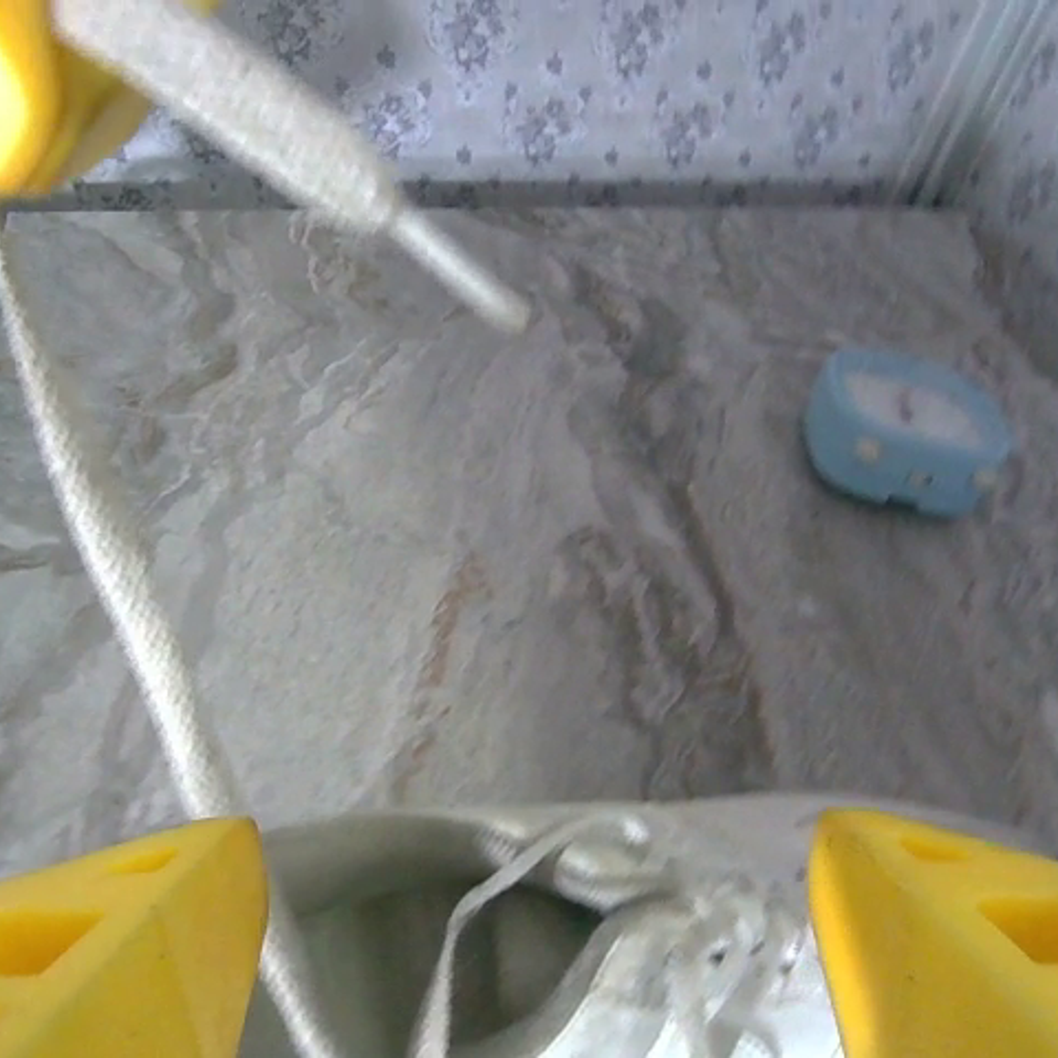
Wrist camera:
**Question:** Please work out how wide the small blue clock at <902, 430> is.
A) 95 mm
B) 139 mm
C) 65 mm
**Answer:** A

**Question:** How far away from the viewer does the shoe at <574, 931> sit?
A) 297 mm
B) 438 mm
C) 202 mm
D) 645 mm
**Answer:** C

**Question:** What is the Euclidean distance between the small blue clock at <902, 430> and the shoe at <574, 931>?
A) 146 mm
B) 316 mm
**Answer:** B

